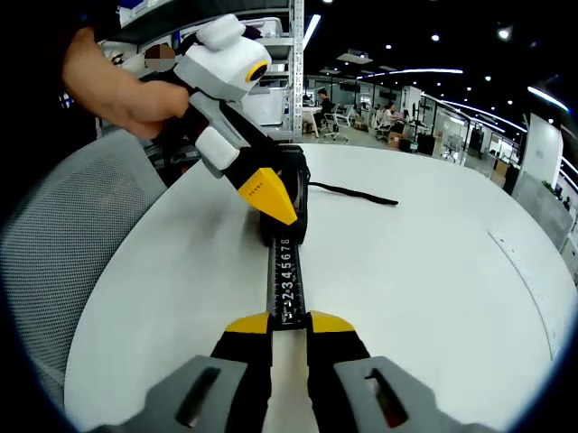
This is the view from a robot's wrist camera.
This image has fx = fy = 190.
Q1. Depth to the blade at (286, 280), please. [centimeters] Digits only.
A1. 13.8

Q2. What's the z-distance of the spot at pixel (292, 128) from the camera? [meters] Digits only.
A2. 0.956

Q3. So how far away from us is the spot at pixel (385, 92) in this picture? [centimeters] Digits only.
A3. 442.6

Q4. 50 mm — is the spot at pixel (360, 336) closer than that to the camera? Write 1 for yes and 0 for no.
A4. 0

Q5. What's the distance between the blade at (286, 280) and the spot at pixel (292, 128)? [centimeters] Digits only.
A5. 99.2

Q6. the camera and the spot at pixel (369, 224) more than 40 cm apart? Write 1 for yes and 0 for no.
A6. 0

